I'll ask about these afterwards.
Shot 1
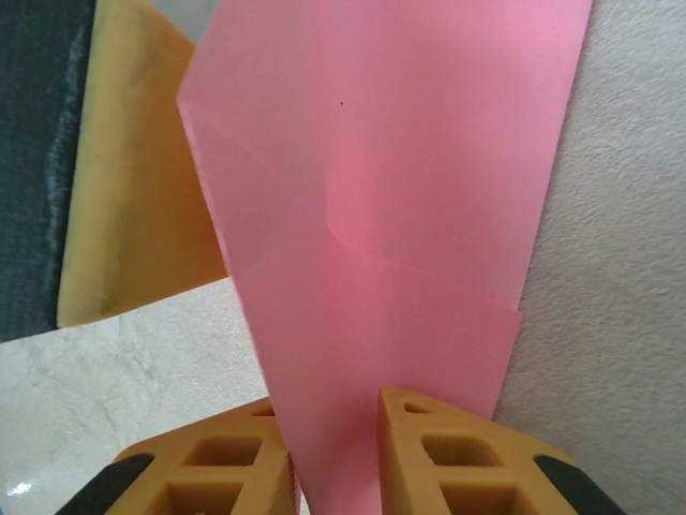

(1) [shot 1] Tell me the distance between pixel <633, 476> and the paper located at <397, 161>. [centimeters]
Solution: approx. 6.9 cm
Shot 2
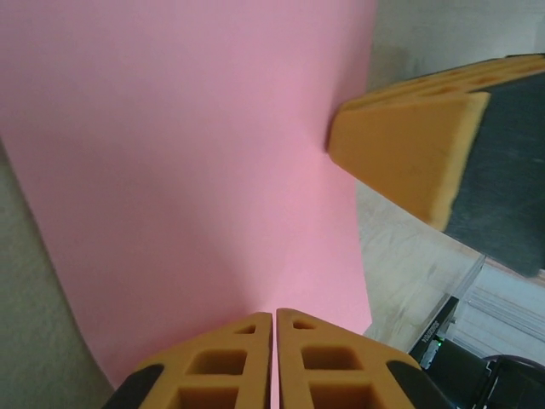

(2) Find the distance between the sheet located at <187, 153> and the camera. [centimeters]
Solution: approx. 6.9 cm
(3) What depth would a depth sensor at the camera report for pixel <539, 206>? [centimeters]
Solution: approx. 8.4 cm
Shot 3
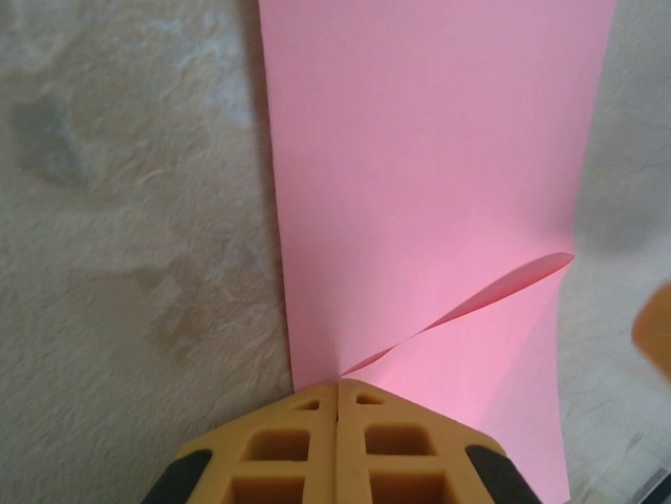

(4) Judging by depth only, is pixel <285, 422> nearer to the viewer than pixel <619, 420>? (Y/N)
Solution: Y
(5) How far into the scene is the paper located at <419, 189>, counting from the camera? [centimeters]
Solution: approx. 8.7 cm
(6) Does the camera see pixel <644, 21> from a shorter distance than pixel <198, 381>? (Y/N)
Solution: N
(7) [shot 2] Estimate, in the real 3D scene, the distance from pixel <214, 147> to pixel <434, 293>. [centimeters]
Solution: approx. 36.1 cm
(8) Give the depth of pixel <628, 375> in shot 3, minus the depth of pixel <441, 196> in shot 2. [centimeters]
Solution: 13.3 cm
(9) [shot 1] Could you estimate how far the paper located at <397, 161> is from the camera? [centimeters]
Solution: approx. 8.7 cm
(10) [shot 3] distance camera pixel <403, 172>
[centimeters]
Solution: approx. 8.3 cm
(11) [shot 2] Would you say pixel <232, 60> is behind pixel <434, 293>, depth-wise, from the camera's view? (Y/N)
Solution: N
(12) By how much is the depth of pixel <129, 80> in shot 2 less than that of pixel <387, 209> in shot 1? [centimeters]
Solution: 3.3 cm
